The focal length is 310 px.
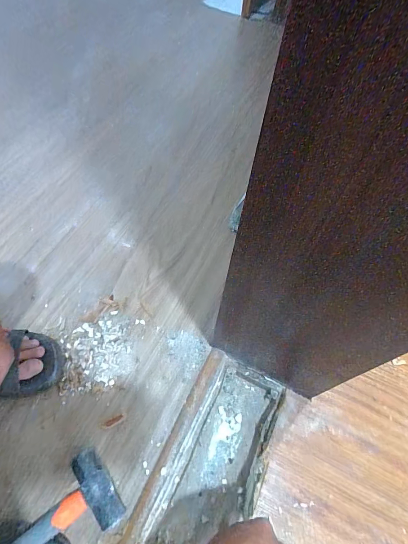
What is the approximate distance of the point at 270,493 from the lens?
473 mm

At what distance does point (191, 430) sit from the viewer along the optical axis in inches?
20.22

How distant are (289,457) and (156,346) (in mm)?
295

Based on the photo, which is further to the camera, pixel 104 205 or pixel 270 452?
pixel 104 205

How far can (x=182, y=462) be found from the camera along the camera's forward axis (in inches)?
19.70

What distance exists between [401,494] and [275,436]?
0.672ft

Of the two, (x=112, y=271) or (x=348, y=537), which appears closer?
(x=348, y=537)

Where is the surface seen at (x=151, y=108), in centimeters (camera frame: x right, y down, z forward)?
(-14.7, -45.8, 85.8)

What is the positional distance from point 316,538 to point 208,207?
65.4 cm

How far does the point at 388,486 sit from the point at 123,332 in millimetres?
513

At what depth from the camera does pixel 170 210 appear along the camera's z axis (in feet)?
2.55

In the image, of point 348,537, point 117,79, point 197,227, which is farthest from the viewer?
point 117,79

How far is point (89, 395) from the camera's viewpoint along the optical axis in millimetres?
542

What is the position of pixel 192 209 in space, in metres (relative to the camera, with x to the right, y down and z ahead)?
(-0.029, -0.157, 0.770)

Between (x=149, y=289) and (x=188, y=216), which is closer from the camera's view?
(x=149, y=289)

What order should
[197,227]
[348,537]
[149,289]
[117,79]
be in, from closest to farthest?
[348,537]
[149,289]
[197,227]
[117,79]

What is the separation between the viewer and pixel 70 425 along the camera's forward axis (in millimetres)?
523

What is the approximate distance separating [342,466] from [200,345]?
0.30 metres

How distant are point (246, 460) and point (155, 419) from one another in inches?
6.87

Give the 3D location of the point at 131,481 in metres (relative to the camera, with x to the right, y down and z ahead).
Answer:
(-0.113, 0.327, 0.479)

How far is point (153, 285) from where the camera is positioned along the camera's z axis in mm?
665

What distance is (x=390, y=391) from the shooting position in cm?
55.2

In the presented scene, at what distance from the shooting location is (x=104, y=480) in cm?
45.0
